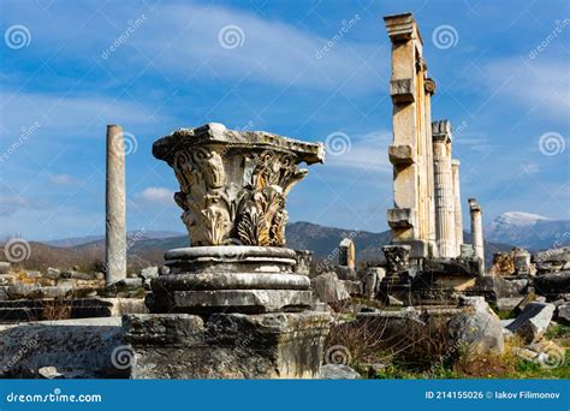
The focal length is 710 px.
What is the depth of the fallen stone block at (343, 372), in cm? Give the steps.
Edge pixels: (319, 376), (361, 376)
Actual size ≈ 33.8 cm
Apparent size = 361 - 319 = 42 px
Distance from the camera = focal length × actual size / apparent size = 710 × 33.8 / 42 = 571.4 cm
